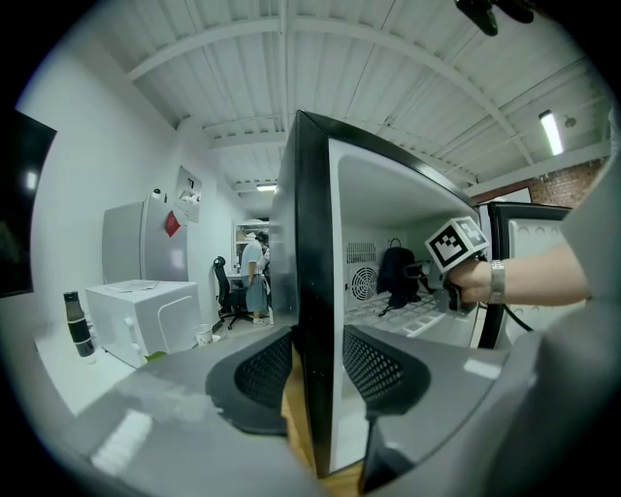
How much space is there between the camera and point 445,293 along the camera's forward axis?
203mm

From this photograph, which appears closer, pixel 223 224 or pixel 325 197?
pixel 325 197

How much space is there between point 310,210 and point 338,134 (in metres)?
0.063

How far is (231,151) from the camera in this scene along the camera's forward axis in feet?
6.848

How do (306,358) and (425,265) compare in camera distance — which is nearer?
(306,358)

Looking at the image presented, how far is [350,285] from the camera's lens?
32.6 centimetres

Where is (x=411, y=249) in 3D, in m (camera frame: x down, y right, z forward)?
(-0.006, 0.279, 0.388)

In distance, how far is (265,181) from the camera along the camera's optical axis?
3.348 meters

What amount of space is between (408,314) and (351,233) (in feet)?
0.696

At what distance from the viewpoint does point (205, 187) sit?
5.929ft

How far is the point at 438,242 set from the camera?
0.664ft

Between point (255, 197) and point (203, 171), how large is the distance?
204.6cm

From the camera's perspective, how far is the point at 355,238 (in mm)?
341

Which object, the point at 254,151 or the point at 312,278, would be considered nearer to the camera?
the point at 312,278

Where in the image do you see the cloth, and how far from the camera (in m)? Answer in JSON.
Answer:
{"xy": [398, 272], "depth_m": 0.312}

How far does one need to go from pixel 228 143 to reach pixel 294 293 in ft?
9.016

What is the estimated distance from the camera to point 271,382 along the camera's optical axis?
6.6cm

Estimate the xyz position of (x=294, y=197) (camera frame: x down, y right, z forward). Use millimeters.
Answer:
(-31, -13, 80)
